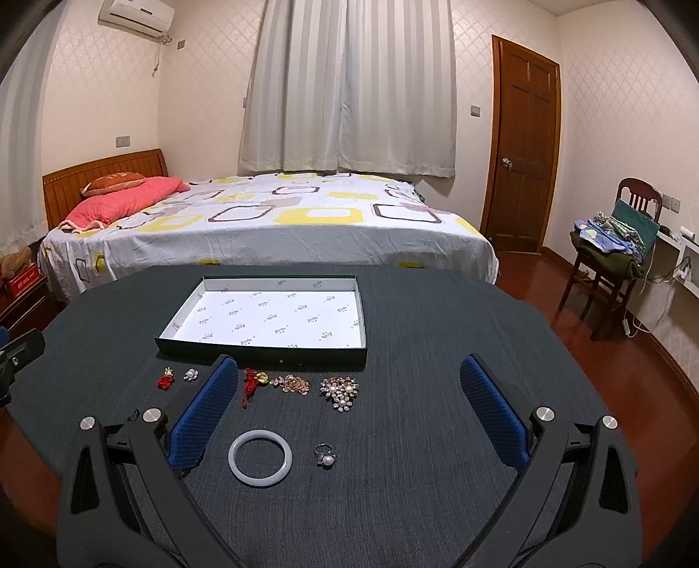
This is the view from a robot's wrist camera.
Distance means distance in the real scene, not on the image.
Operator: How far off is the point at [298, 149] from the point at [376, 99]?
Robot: Roughly 0.70 m.
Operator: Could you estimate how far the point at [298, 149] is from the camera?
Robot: Roughly 1.81 m.
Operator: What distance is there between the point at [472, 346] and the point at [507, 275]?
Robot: Roughly 1.75 m.
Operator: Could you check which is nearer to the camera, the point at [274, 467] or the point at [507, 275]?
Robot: The point at [274, 467].
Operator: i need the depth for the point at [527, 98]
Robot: Roughly 1.55 m.
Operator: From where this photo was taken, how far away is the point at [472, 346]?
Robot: Roughly 0.40 m.
